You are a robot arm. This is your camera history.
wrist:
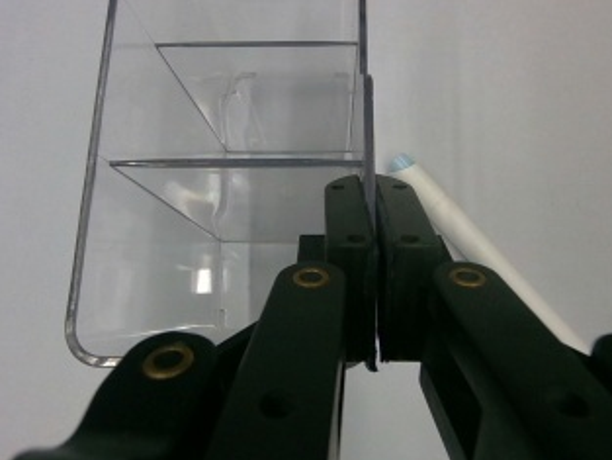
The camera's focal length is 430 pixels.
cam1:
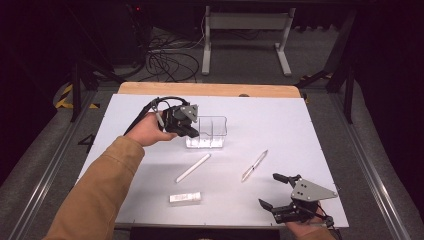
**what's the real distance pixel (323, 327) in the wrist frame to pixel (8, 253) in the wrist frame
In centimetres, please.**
23.7 cm

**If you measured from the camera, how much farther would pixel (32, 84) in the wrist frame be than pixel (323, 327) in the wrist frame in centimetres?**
18.6 cm

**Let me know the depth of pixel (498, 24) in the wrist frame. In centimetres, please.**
20.7 cm

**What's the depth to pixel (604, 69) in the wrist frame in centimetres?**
19.5 cm

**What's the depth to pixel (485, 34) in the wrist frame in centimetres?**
20.8 cm

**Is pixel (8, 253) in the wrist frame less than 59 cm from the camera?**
yes

